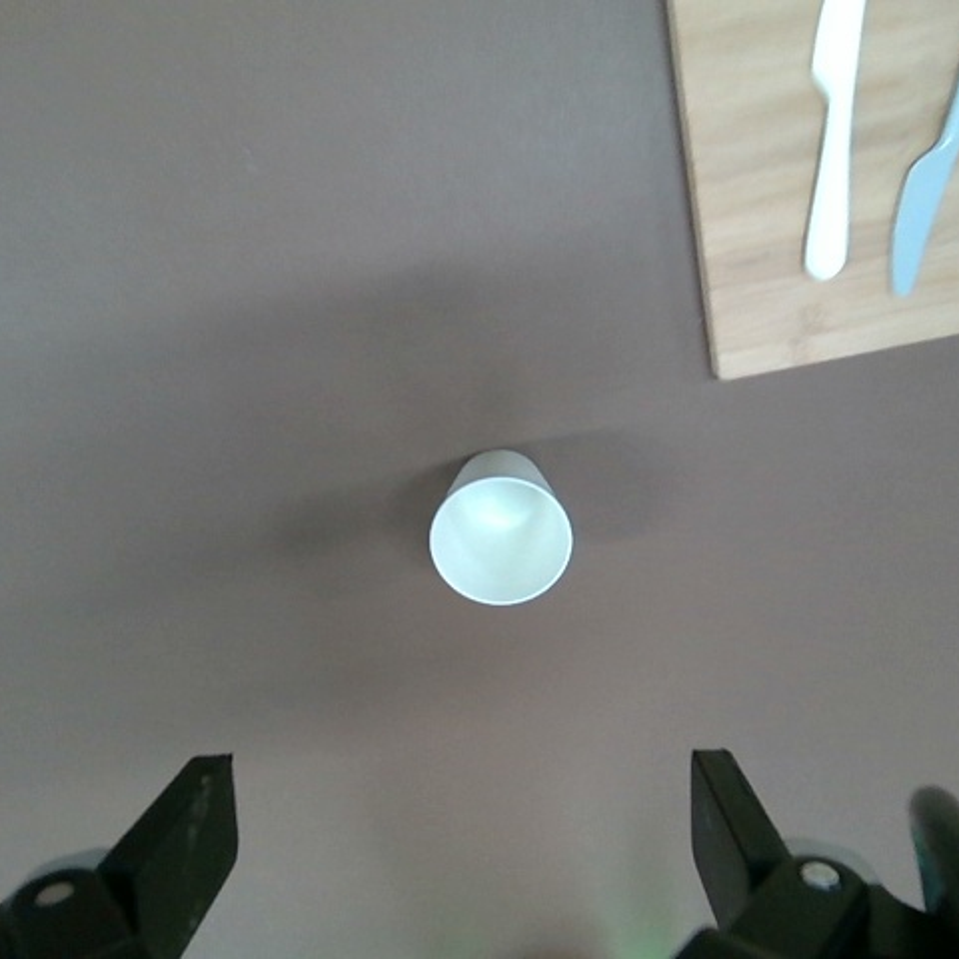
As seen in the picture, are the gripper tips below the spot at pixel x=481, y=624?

Yes

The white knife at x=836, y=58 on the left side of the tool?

No

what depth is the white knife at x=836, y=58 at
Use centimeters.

Approximately 40.7 cm

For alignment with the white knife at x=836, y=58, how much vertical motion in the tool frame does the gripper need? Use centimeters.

25.5 cm up

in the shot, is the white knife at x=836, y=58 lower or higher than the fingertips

Higher

